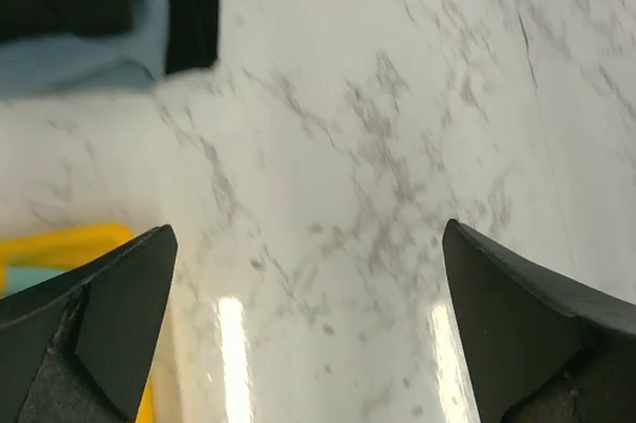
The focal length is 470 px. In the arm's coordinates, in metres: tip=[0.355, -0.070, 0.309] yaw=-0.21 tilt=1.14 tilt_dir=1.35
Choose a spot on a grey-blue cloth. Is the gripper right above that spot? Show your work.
Grey-blue cloth: pixel (34, 66)
Where the gripper would land: (304, 281)
Gap right in the picture ≈ -0.245 m
Gap up in the picture ≈ 0.188 m
Picture right, in the arm's axes = (cos(yaw), sin(yaw)) = (cos(-0.21), sin(-0.21)) = (0.978, -0.208)
Picture up, in the arm's axes = (-sin(yaw), cos(yaw)) = (0.208, 0.978)
Move = gap right × picture right + gap up × picture up = -0.245 × (0.978, -0.208) + 0.188 × (0.208, 0.978) = (-0.201, 0.235) m
New position = tip + move = (0.355, -0.070) + (-0.201, 0.235) = (0.154, 0.165) m
Length of the move = √((-0.201)² + 0.235²) = 0.309 m
Lined up (within 0.02 m)? 0.309 ≥ 0.02, so no
